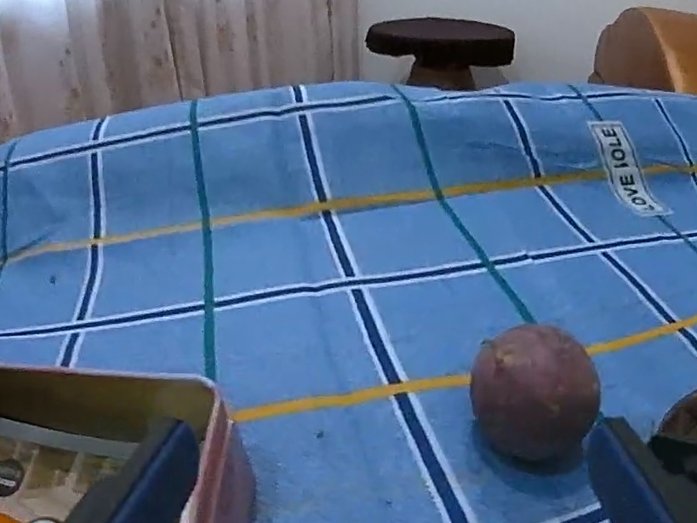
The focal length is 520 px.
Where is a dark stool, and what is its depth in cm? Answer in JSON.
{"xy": [445, 46], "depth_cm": 184.3}
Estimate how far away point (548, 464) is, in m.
0.19
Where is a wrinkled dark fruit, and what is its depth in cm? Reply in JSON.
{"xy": [534, 381], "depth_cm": 16.8}
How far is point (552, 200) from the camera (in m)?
0.35
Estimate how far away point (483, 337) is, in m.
0.24
